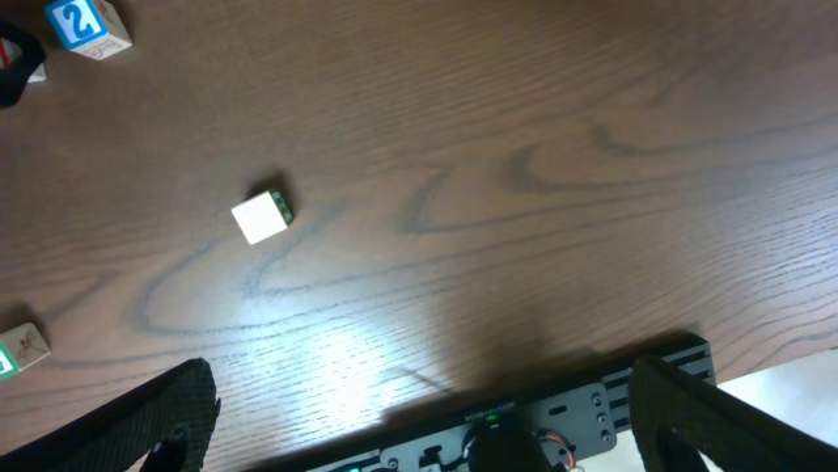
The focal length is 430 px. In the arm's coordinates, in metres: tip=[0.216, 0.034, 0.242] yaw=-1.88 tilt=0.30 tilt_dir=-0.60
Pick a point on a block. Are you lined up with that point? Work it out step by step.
Block: at (263, 216)
Spot straight below the gripper: (389, 232)
Gap right in the image ≈ -0.092 m
Gap up in the image ≈ 0.016 m
Image right, in the arm's axes = (cos(yaw), sin(yaw)) = (cos(-1.88), sin(-1.88)) = (-0.304, -0.953)
Image up, in the arm's axes = (-sin(yaw), cos(yaw)) = (0.953, -0.304)
Move = gap right × image right + gap up × image up = -0.092 × (-0.304, -0.953) + 0.016 × (0.953, -0.304) = (0.043, 0.083) m
Goal = tip + move = (0.216, 0.034) + (0.043, 0.083) = (0.259, 0.117) m
Distance to move = √(0.043² + 0.083²) = 0.093 m
Lined up (within 0.02 m)? 0.093 ≥ 0.02, so no
